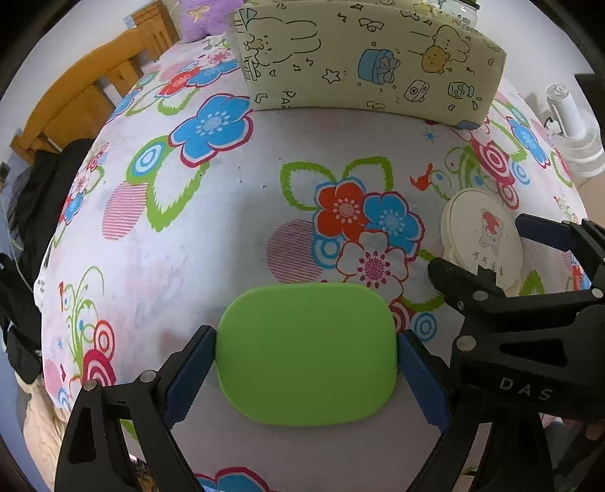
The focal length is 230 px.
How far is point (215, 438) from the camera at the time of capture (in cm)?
10.3

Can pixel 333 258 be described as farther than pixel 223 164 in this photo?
No

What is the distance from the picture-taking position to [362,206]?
0.445 ft

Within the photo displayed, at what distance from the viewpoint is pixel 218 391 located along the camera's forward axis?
112mm

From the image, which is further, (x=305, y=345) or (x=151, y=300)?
(x=151, y=300)

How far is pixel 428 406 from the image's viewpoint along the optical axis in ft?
0.22

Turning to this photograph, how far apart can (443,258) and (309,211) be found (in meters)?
0.09

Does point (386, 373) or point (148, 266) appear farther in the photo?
point (148, 266)

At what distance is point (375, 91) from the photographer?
0.441 ft

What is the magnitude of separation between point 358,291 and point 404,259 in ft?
0.12

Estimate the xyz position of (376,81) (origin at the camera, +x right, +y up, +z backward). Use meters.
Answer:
(0.052, 0.134, -0.125)

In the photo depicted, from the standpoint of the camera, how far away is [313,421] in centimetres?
9.4

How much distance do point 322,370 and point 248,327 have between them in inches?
1.58

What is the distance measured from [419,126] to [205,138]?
0.18m

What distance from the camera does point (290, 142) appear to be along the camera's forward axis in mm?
153

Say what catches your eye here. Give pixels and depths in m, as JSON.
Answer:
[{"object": "green lid", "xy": [306, 356], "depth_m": 0.102}]

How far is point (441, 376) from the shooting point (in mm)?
67

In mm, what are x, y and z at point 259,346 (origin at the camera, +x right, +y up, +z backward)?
(-21, -39, -104)
